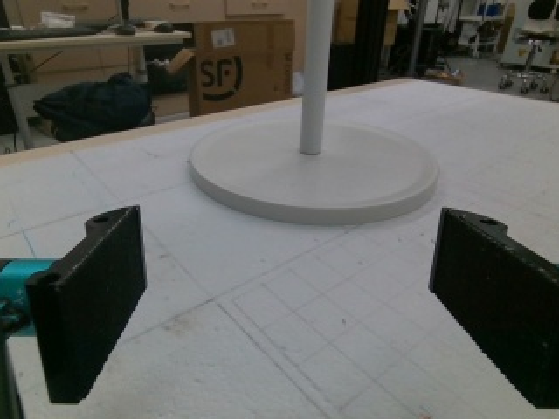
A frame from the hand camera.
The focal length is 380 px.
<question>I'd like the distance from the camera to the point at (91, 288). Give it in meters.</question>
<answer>about 0.074 meters</answer>
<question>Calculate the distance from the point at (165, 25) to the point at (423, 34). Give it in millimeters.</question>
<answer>about 2744 millimeters</answer>
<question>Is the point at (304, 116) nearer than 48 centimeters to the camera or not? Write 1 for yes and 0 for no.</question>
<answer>1</answer>
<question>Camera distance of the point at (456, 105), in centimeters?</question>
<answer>about 55.1 centimeters</answer>
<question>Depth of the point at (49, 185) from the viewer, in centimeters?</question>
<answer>about 28.6 centimeters</answer>
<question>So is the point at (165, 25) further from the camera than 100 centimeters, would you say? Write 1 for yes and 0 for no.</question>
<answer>1</answer>
